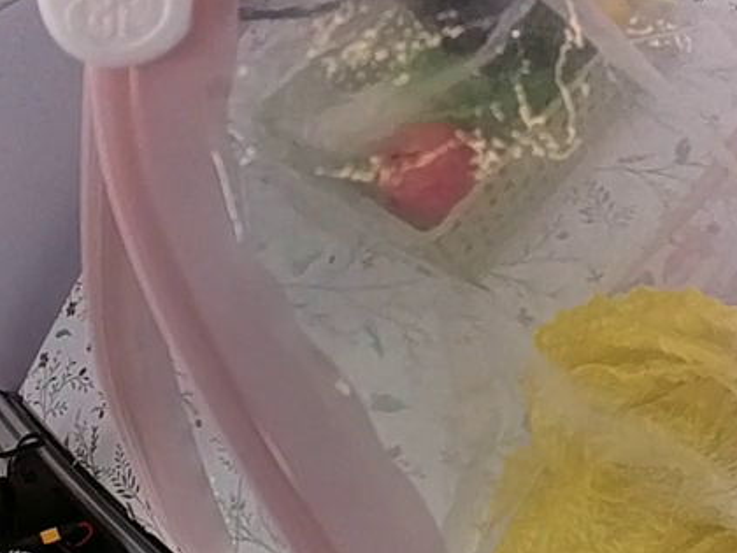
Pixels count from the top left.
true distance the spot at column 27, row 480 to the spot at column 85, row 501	57 mm.
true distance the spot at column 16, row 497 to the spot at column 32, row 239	304 mm.
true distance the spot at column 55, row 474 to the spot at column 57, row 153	343 mm.
